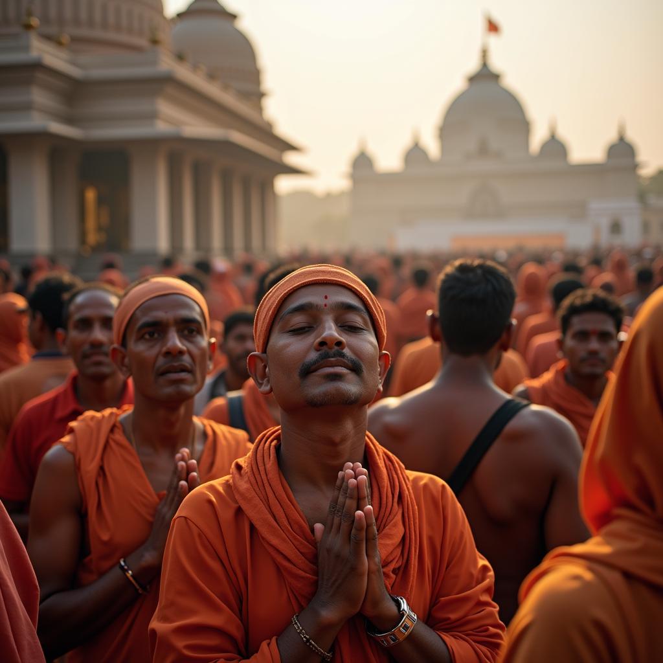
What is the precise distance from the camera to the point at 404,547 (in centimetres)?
203

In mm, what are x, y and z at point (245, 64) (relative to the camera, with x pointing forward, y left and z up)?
(35906, 3678, 11449)

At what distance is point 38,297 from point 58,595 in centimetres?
250

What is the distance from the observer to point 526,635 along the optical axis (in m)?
1.43

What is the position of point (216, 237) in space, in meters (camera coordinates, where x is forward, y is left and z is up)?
(26.64, 3.66, 3.00)

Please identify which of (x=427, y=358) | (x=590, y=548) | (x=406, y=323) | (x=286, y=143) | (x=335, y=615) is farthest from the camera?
(x=286, y=143)

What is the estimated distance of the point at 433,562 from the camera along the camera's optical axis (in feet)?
6.83

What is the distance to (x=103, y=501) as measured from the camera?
102 inches

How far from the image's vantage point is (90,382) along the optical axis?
3.72 meters

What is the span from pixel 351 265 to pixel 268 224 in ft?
54.4

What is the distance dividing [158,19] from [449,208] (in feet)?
115

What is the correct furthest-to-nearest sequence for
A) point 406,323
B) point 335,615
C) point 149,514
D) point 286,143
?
point 286,143
point 406,323
point 149,514
point 335,615

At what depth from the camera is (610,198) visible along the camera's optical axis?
192 ft

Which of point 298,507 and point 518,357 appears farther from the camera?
point 518,357

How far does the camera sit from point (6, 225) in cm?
2195

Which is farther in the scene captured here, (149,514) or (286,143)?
(286,143)

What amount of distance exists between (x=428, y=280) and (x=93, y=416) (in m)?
6.13

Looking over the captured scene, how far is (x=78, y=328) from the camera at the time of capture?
3852 mm

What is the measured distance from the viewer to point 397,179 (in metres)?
62.1

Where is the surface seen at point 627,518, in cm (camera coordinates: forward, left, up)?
(146, -51, -33)

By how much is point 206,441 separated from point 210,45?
35.6m

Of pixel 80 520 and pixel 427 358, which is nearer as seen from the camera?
pixel 80 520

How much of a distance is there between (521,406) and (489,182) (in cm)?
5905
